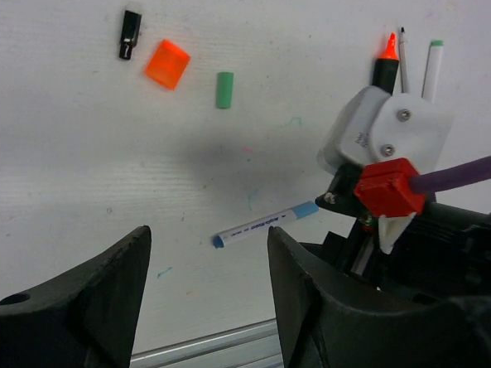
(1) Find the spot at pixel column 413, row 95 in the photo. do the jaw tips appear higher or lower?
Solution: lower
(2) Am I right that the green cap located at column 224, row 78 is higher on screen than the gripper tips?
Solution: yes
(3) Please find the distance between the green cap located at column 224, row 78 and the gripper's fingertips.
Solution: 6.8 inches
